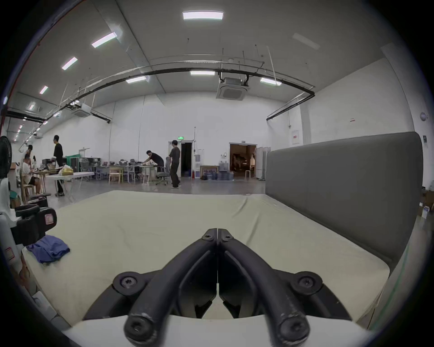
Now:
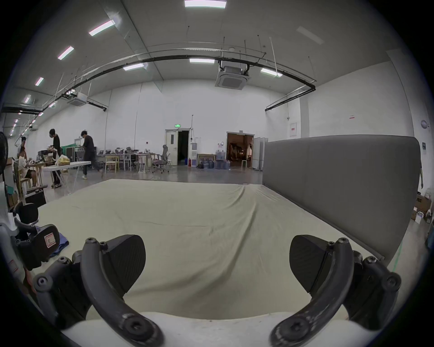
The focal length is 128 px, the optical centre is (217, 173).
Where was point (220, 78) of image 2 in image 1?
[220, 90]
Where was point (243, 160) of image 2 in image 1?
[246, 171]
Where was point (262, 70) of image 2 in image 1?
[261, 80]
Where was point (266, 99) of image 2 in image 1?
[267, 109]
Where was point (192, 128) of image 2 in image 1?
[195, 140]
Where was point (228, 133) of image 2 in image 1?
[231, 144]
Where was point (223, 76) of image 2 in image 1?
[224, 87]
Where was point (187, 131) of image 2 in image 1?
[190, 143]
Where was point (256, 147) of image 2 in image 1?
[259, 157]
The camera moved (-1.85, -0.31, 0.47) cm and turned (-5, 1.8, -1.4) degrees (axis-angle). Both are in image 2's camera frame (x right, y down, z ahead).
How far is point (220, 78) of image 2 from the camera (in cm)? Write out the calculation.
Match in image 1: (220, 90)
Lens distortion: too large to triangulate
Estimated depth ≈ 339.7 cm
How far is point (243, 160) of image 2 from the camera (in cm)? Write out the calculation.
Match in image 1: (246, 171)
Lens distortion: small
With the camera's turn undone = (246, 171) rotated by (5, -1.8, 1.4) degrees = (242, 160)
Parallax in x = 242 - 243 = -1 px, too small to triangulate
Estimated depth ≈ 780.9 cm
